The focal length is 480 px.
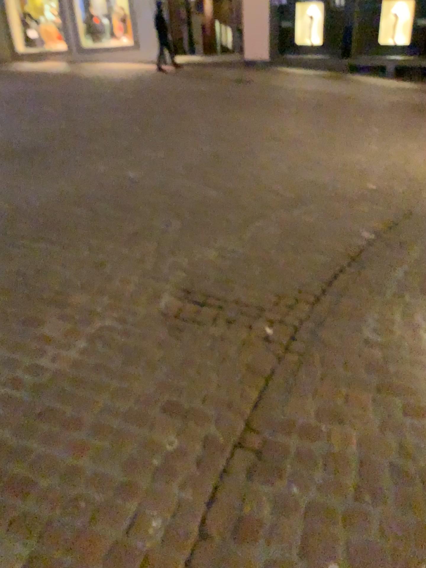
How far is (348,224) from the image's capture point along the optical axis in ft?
12.3

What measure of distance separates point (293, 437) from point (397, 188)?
3.70 m

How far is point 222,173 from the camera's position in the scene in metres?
4.85

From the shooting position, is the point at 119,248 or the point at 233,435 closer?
the point at 233,435

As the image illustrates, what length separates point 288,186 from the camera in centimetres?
456

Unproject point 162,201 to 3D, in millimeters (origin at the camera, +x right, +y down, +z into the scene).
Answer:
(-425, -644, 4031)

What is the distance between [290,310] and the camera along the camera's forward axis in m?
2.49

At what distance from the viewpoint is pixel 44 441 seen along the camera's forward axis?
161 cm

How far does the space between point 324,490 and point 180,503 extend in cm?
44

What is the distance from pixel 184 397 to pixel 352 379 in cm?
69

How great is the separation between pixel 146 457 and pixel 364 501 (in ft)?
2.25

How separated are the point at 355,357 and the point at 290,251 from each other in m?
1.26

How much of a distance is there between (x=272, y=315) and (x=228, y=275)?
1.64ft

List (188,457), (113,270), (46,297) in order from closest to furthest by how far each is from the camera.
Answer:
(188,457) → (46,297) → (113,270)

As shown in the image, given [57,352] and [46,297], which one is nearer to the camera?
[57,352]

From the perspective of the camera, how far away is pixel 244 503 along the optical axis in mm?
1413

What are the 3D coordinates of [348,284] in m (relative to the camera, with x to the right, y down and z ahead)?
(0.80, 0.04, 2.78)

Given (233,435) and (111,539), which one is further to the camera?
(233,435)

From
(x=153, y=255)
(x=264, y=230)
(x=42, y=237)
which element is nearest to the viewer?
(x=153, y=255)

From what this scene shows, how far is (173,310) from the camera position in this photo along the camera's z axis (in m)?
2.44

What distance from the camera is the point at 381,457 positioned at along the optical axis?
5.07ft

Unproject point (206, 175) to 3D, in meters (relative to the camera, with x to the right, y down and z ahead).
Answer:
(-0.06, -1.03, 4.77)

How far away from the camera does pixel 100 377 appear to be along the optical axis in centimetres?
193
